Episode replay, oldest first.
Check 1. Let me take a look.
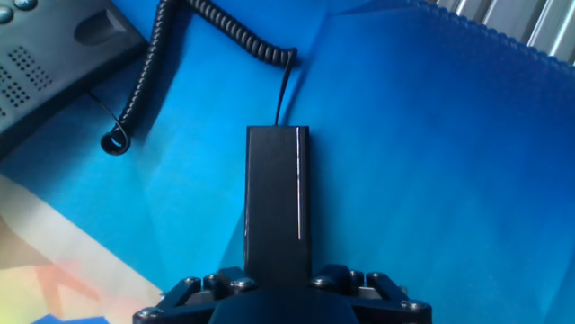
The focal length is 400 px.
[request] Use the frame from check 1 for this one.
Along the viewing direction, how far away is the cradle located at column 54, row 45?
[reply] Along the camera's viewing axis, the cradle located at column 54, row 45 is 273 mm out.
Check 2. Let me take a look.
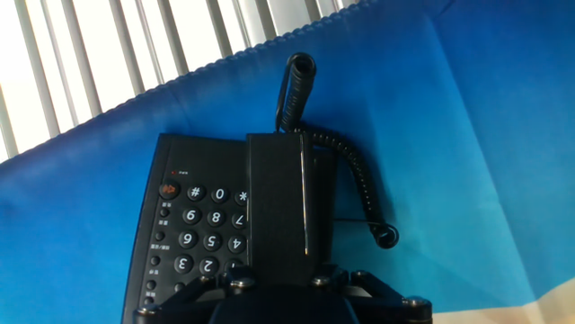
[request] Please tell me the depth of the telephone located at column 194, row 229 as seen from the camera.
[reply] From the viewpoint of this photo, the telephone located at column 194, row 229 is 299 mm away.
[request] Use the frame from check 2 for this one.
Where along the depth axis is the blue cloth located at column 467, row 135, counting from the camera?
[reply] The camera sees the blue cloth located at column 467, row 135 at a depth of 329 mm.
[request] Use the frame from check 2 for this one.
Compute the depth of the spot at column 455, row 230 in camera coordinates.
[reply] The spot at column 455, row 230 lies at roughly 328 mm from the camera.
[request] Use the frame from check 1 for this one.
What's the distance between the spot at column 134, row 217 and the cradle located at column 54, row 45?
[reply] Going straight from the spot at column 134, row 217 to the cradle located at column 54, row 45 covers 128 mm.
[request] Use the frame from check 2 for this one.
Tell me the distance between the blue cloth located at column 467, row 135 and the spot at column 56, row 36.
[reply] In the real scene, the blue cloth located at column 467, row 135 and the spot at column 56, row 36 are separated by 350 mm, point to point.
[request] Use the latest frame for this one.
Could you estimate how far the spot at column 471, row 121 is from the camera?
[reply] Relative to the camera, the spot at column 471, row 121 sits at a depth of 329 mm.
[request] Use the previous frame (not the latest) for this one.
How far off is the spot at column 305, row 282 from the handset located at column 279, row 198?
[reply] The actual distance between the handset located at column 279, row 198 and the spot at column 305, row 282 is close to 57 mm.
